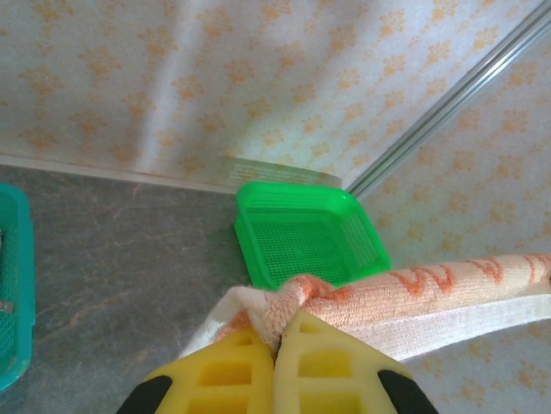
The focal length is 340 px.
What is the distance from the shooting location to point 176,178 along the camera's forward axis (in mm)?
771

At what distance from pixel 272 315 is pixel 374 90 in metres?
0.724

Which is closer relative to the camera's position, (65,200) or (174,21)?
(174,21)

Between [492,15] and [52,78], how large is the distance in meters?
0.782

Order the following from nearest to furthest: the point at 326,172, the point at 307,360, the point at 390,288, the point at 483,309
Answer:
the point at 307,360 → the point at 390,288 → the point at 483,309 → the point at 326,172

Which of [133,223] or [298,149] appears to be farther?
[298,149]

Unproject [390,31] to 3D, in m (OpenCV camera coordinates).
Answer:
(0.215, -0.318, 0.607)

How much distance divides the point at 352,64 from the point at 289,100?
13.7cm

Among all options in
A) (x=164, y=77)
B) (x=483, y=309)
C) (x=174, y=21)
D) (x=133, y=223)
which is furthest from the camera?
(x=133, y=223)

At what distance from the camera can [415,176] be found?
85.9 cm

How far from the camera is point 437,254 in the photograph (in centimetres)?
78.9

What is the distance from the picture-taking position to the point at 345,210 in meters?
0.906

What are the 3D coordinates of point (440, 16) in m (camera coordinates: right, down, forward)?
(0.306, -0.345, 0.608)

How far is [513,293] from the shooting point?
17.6 cm

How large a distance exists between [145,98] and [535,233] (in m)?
0.762

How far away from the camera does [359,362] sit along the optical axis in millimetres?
64

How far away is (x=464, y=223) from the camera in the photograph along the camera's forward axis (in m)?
0.747

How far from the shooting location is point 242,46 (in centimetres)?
56.0

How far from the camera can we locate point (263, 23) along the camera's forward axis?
0.537m

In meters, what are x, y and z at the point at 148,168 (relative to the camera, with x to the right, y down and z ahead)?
(-0.265, -0.085, 0.730)

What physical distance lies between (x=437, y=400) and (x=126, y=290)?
27.96 inches

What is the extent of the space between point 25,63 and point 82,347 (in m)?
0.421

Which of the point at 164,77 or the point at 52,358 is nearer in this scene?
the point at 52,358
